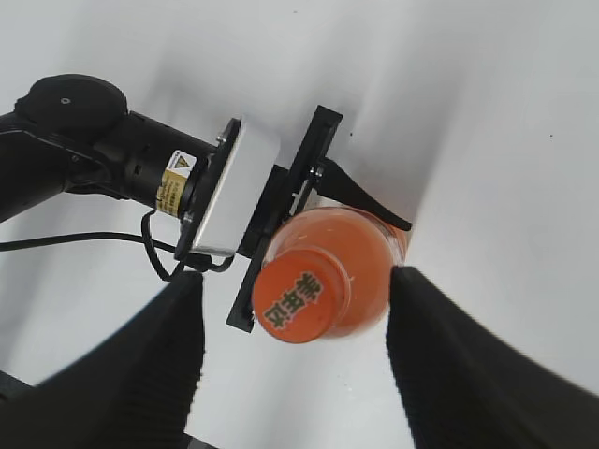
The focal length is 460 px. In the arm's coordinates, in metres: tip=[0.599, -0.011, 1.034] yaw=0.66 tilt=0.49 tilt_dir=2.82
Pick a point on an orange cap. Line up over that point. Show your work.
Orange cap: pixel (298, 298)
Going straight down, the gripper lands at: (342, 266)
Offset right in the picture ≈ -0.015 m
Offset up in the picture ≈ -0.011 m
Picture right, in the arm's axes = (cos(yaw), sin(yaw)) = (cos(0.66), sin(0.66)) = (0.790, 0.613)
Picture up, in the arm's axes = (-sin(yaw), cos(yaw)) = (-0.613, 0.790)
Move = offset right × picture right + offset up × picture up = -0.015 × (0.790, 0.613) + (-0.011) × (-0.613, 0.790) = (-0.005, -0.018) m
Goal = tip + move = (0.599, -0.011) + (-0.005, -0.018) = (0.594, -0.029) m
Distance to move = √((-0.005)² + (-0.018)²) = 0.019 m
Lined up before moving (within 0.02 m)? 0.019 < 0.02, so yes
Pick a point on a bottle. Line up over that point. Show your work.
Bottle: pixel (321, 285)
Going straight down, the gripper lands at: (342, 266)
Offset right in the picture ≈ -0.006 m
Offset up in the picture ≈ -0.006 m
Picture right, in the arm's axes = (cos(yaw), sin(yaw)) = (cos(0.66), sin(0.66)) = (0.790, 0.613)
Picture up, in the arm's axes = (-sin(yaw), cos(yaw)) = (-0.613, 0.790)
Move = offset right × picture right + offset up × picture up = -0.006 × (0.790, 0.613) + (-0.006) × (-0.613, 0.790) = (-0.001, -0.008) m
Goal = tip + move = (0.599, -0.011) + (-0.001, -0.008) = (0.598, -0.019) m
Distance to move = √((-0.001)² + (-0.008)²) = 0.008 m
Lined up before moving (within 0.02 m)? 0.008 < 0.02, so yes
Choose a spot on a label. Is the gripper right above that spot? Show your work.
Label: pixel (182, 163)
Going straight down, the gripper lands at: (342, 266)
Offset right in the picture ≈ -0.144 m
Offset up in the picture ≈ 0.054 m
Picture right, in the arm's axes = (cos(yaw), sin(yaw)) = (cos(0.66), sin(0.66)) = (0.790, 0.613)
Picture up, in the arm's axes = (-sin(yaw), cos(yaw)) = (-0.613, 0.790)
Move = offset right × picture right + offset up × picture up = -0.144 × (0.790, 0.613) + 0.054 × (-0.613, 0.790) = (-0.147, -0.046) m
Goal = tip + move = (0.599, -0.011) + (-0.147, -0.046) = (0.452, -0.057) m
Distance to move = √((-0.147)² + (-0.046)²) = 0.154 m
Lined up (within 0.02 m)? 0.154 ≥ 0.02, so no
